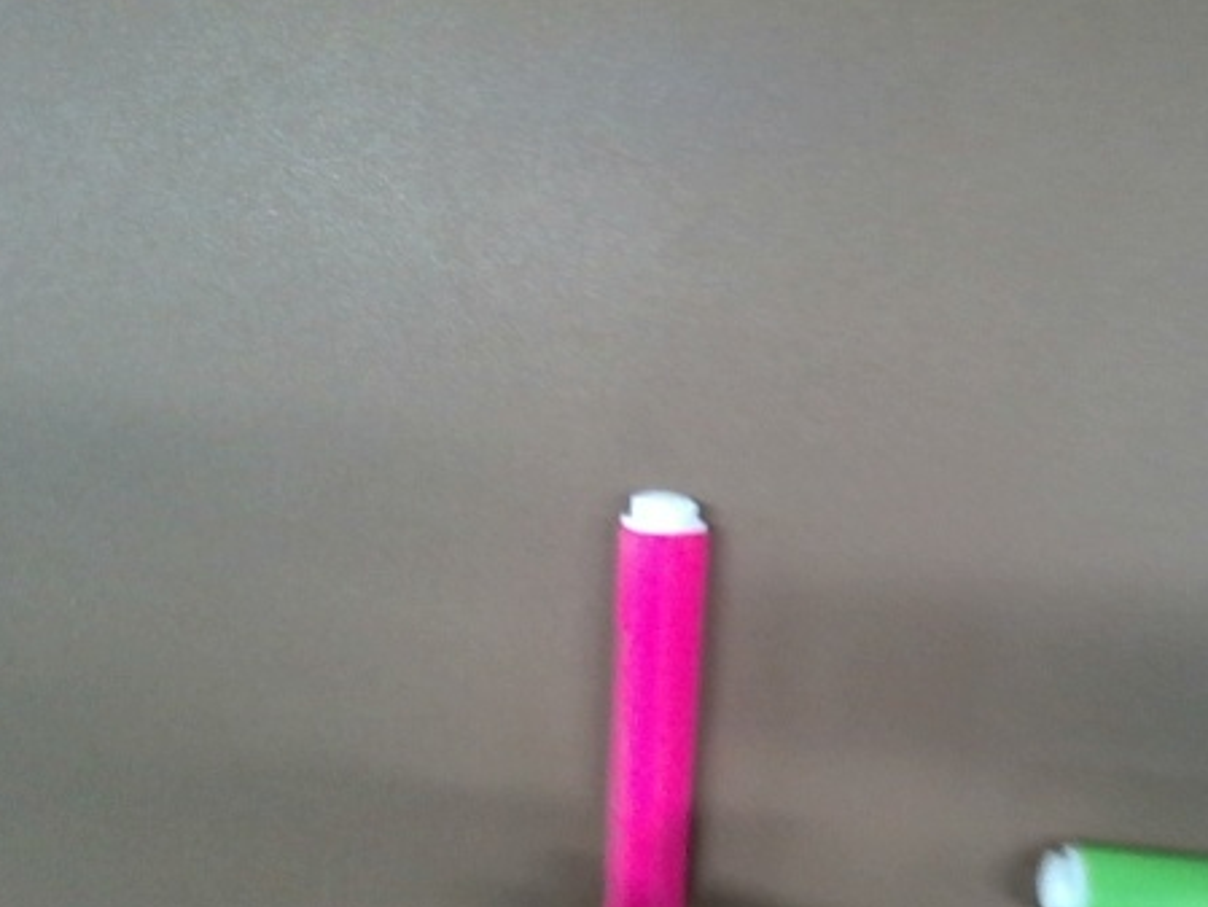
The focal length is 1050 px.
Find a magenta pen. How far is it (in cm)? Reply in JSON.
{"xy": [663, 536], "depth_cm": 19.0}
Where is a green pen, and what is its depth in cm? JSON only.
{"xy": [1093, 886], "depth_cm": 19.6}
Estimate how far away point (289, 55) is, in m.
0.188
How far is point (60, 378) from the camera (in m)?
0.200
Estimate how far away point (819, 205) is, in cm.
18.7
